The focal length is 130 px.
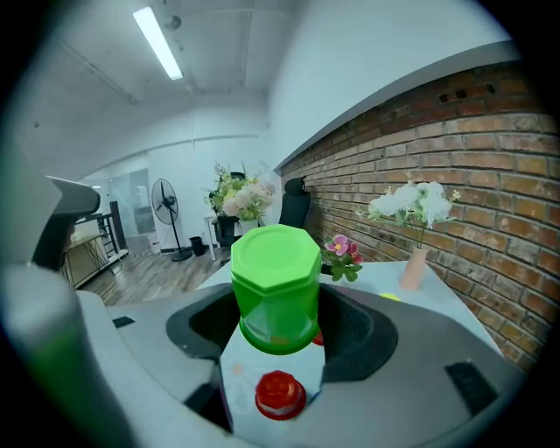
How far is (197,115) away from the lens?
6.218 feet

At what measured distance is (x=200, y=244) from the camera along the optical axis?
219.9cm

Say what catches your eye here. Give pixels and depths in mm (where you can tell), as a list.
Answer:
- small red plastic cup [280, 396]
- green octagonal plastic cup [278, 290]: 57 mm

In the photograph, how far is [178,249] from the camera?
2108 mm

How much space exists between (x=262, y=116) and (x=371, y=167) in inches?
99.23

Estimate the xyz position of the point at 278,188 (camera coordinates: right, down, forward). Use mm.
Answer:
(-30, -616, 2460)

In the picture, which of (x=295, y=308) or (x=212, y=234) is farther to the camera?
(x=212, y=234)

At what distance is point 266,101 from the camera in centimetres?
213.0

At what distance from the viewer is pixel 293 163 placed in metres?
1.71

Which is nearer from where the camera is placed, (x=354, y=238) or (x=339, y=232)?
(x=354, y=238)

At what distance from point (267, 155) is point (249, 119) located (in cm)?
80.9

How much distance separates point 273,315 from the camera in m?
0.06

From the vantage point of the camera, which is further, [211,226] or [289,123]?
[211,226]

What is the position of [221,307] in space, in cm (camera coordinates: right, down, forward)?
(-3.3, 5.0, 6.4)

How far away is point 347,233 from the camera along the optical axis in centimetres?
85.1

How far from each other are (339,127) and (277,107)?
135.4 cm

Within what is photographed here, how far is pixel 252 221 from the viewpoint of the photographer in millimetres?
367

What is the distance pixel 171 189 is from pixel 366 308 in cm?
265.0
